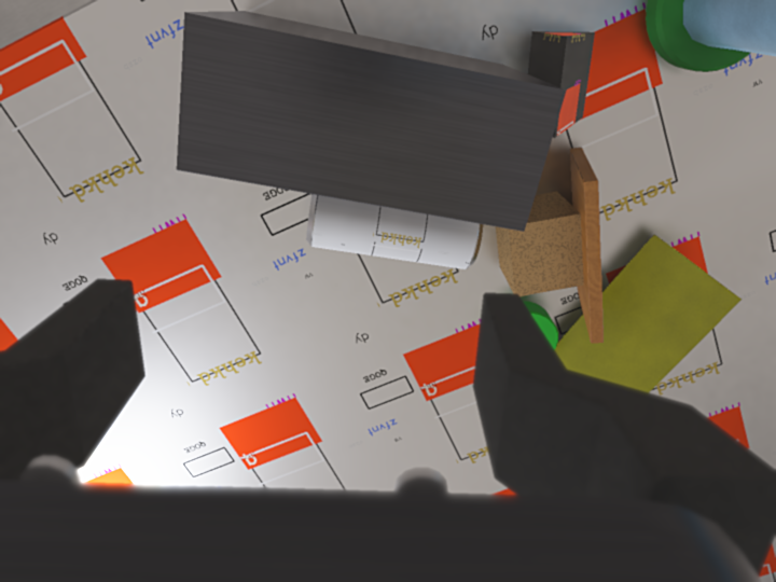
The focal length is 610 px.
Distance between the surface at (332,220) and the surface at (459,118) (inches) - 6.4 inches
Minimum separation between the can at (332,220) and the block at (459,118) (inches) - 1.0 inches
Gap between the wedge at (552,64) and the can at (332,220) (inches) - 2.9 inches
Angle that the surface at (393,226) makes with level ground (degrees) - 15 degrees
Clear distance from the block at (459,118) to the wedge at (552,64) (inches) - 0.8 inches
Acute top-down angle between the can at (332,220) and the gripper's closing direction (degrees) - 7 degrees
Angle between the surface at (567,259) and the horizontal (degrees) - 0 degrees
